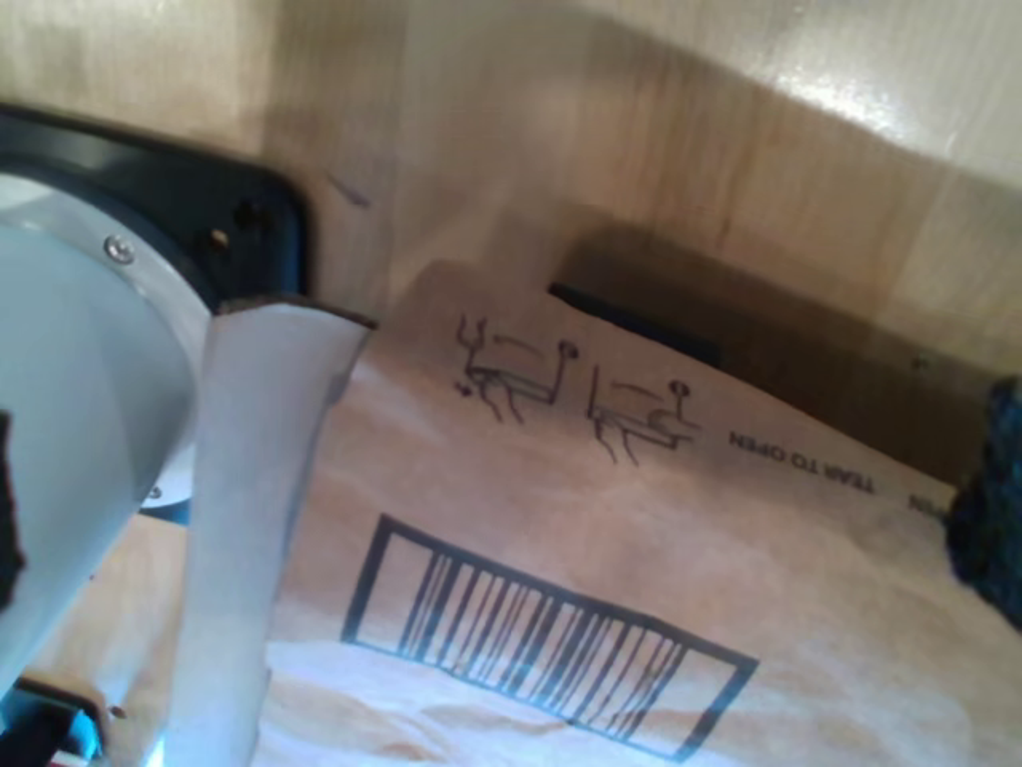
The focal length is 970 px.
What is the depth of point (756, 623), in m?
0.179
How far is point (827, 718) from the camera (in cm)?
18.7
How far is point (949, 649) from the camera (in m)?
0.177
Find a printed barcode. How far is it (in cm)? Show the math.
Location: (543, 638)
Edges: (360, 577), (722, 713)
Span in the image = sqrt((722 - 360)**2 + (713 - 577)**2) = 387 px
Physical span ~ 7.5 cm
Distance = focal length * physical span / span in the image = 970 * 7.5 / 387 = 18.8 cm
